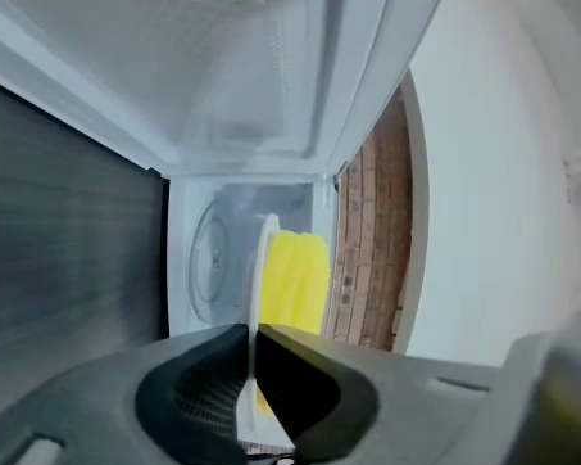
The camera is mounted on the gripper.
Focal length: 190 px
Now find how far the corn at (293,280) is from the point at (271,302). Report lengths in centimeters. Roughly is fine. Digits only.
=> 2
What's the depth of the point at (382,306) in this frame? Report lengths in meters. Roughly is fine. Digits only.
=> 0.75
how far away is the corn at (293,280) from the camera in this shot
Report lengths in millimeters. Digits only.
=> 131
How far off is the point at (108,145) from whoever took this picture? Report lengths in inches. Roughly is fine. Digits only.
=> 5
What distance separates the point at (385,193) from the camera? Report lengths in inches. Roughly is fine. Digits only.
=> 29
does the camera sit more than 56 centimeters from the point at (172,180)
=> no
